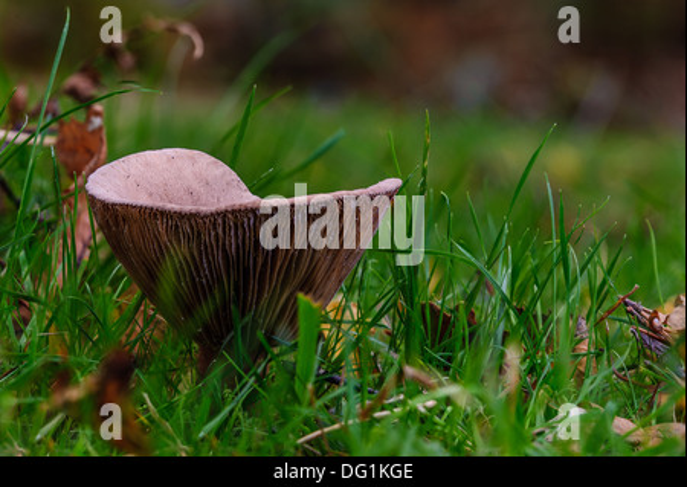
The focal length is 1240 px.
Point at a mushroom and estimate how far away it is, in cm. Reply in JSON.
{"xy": [229, 246], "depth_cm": 37.8}
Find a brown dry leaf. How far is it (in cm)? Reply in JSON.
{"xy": [101, 396], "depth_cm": 36.0}
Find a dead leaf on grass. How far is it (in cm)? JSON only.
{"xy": [83, 142], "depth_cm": 52.4}
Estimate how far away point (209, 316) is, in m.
0.398
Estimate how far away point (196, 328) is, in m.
0.400
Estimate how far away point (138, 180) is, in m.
0.401
